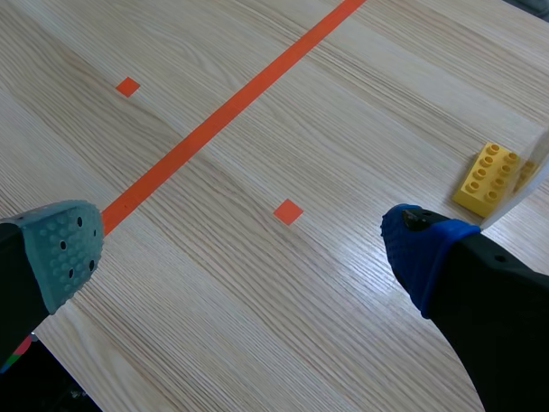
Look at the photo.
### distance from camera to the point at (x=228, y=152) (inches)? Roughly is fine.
~13 inches

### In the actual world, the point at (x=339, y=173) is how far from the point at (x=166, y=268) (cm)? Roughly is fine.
~18 centimetres

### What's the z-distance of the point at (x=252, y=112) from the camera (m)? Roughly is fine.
~0.36 metres

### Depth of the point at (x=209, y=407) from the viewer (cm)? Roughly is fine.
~26 centimetres

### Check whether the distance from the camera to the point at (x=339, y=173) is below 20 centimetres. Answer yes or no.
no

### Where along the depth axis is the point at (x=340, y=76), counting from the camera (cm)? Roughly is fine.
~38 centimetres

